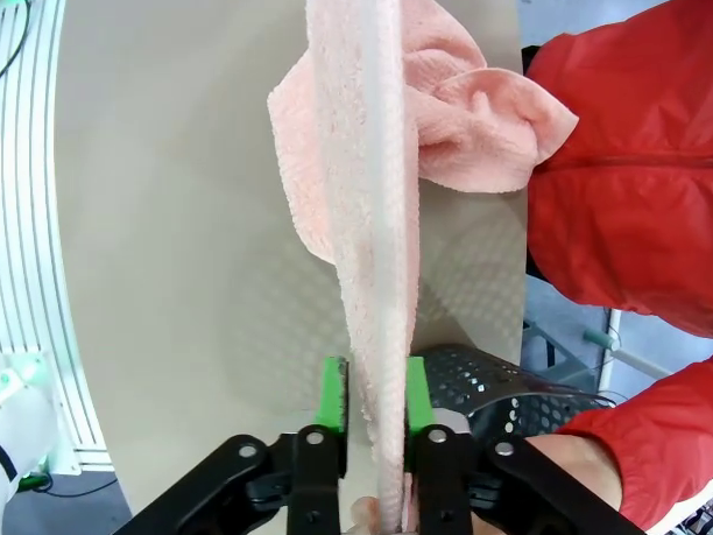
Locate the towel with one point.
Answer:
[371, 222]

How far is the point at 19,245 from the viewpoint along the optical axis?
0.522m

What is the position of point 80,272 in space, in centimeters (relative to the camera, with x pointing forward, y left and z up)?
(42.7, 32.6, -0.4)

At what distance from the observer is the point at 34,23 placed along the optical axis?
1.506 feet

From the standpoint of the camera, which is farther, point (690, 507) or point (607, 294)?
point (690, 507)

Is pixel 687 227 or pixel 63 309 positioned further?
pixel 63 309

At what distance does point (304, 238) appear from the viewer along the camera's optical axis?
0.477 m

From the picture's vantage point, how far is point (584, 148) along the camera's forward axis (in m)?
0.422

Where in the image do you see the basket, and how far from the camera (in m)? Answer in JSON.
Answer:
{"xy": [498, 380], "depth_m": 0.370}

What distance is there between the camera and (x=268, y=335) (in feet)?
1.621

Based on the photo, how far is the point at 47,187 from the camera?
0.520 metres

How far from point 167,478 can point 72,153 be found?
44.0 cm

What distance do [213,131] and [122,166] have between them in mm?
113

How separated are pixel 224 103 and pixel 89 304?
0.938ft

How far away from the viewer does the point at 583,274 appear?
49.9cm

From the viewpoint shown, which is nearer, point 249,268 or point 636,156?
point 636,156

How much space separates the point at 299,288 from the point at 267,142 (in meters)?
0.173

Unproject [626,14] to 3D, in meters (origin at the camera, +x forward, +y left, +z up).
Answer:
(1.507, -1.324, 1.257)

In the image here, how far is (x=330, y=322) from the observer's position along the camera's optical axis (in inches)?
20.01
